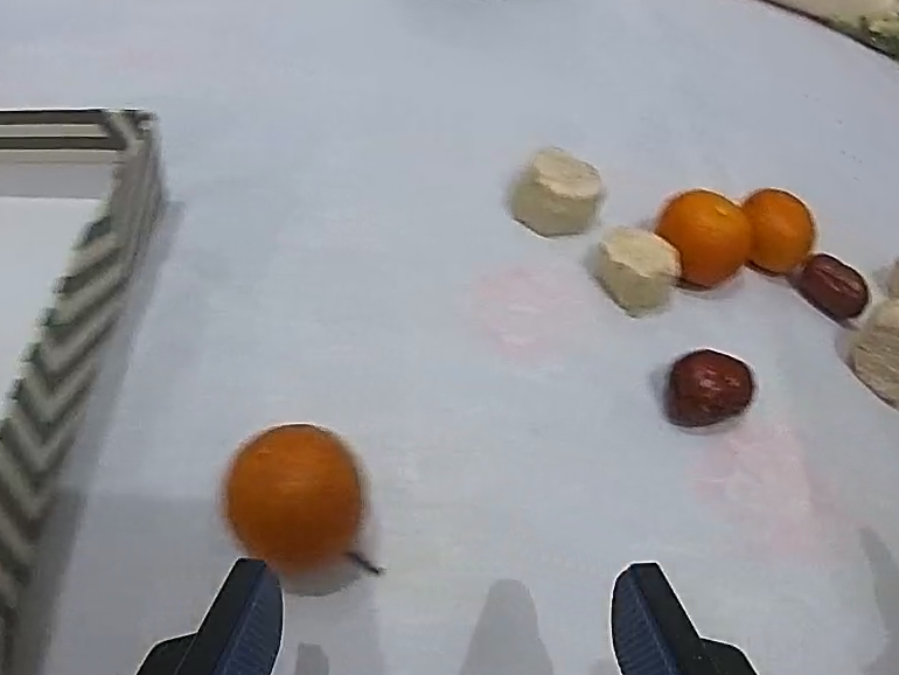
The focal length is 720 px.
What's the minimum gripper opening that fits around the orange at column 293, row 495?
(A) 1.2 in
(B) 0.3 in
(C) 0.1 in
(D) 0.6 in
(A)
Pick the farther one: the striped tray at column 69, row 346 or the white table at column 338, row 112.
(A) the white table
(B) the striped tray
(A)
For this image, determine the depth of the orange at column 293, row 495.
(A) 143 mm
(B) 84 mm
(A)
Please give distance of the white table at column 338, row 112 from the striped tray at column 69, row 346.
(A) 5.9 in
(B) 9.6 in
(A)
